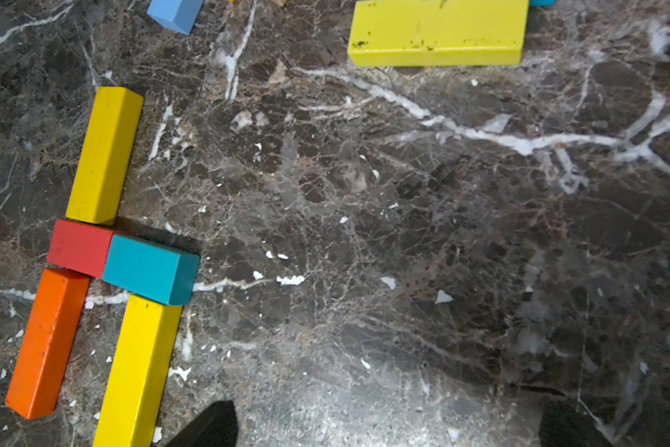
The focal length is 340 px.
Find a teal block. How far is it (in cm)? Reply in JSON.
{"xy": [153, 270], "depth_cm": 20.2}
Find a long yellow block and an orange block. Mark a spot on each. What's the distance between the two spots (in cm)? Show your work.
Long yellow block: at (117, 106), depth ≈ 23.2 cm
Orange block: at (38, 373), depth ≈ 22.3 cm
Gap across the image ≈ 17.5 cm
Depth gap = 23.2 - 22.3 = 0.9 cm
Distance = √(gap across the image² + depth gap²) = √(17.5² + 0.9²) = 17.5 cm
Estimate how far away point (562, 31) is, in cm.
16.2
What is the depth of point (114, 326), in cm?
22.7
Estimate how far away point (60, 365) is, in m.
0.231
